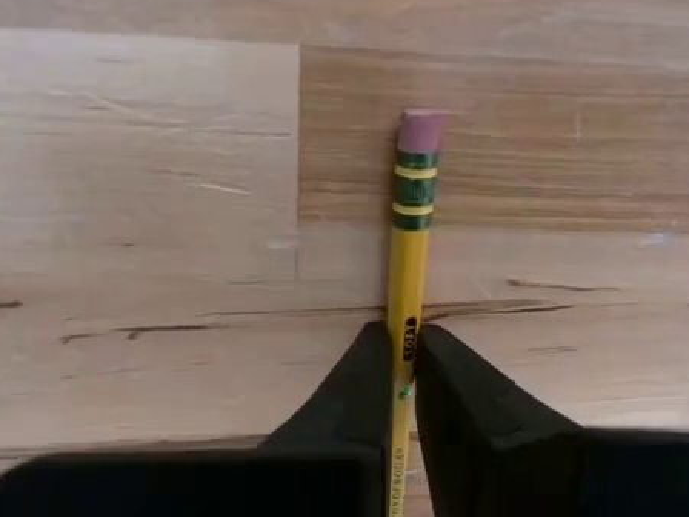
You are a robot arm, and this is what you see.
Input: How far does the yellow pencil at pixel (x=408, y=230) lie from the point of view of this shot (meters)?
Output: About 0.084 m.
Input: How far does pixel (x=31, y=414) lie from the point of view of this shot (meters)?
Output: About 0.097 m.
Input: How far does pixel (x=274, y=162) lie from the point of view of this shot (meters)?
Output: About 0.081 m.
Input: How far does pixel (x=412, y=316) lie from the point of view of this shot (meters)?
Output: About 0.091 m.
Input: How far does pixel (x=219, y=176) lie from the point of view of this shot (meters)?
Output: About 0.081 m.
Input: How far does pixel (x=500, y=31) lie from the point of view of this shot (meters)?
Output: About 0.075 m.
